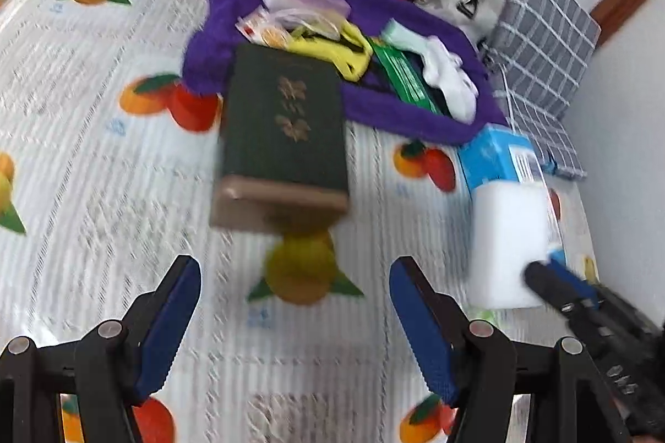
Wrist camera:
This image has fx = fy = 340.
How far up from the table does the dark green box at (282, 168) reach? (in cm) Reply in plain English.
The dark green box at (282, 168) stands 6.3 centimeters high.

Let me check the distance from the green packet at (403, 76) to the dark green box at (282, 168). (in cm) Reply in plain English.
Straight-line distance, the green packet at (403, 76) to the dark green box at (282, 168): 23.9 centimeters.

